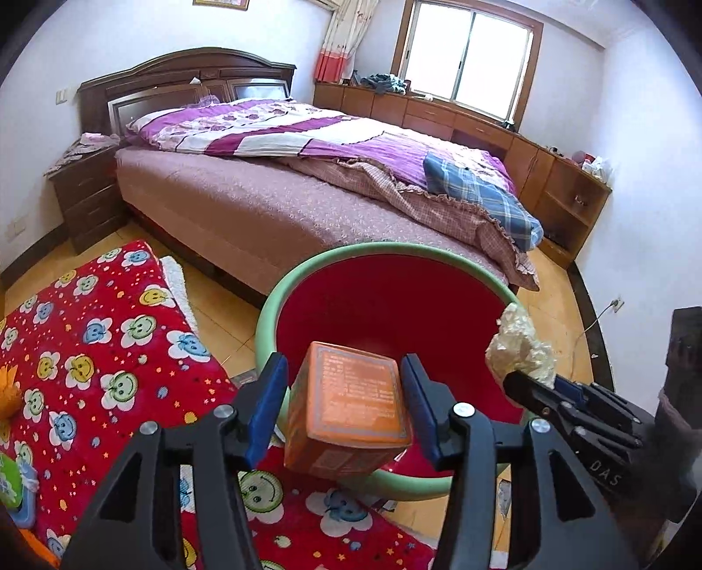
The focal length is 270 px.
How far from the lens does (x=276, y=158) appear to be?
0.826 m

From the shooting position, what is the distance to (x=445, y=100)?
93.30 inches

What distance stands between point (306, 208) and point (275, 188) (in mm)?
143

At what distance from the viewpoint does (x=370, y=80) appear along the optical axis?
7.362 feet

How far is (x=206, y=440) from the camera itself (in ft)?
0.196

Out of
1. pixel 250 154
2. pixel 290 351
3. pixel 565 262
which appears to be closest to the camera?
pixel 290 351

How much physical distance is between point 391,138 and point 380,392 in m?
1.453

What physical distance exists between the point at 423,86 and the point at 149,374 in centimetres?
352.6

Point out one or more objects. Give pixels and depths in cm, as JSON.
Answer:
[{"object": "red bin", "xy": [377, 299], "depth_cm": 30.6}]

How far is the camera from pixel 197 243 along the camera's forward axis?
846 millimetres

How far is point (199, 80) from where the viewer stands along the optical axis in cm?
131.7

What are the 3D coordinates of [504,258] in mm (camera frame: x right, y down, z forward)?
(337, -68, 508)

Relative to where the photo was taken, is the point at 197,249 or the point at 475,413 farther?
the point at 197,249

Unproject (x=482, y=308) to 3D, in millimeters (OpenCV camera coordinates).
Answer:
(145, 20, 265)

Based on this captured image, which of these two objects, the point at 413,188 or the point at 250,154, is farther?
the point at 250,154

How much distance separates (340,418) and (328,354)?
28 millimetres

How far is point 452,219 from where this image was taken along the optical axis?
0.548 m

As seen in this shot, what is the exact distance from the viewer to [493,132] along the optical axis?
1999mm
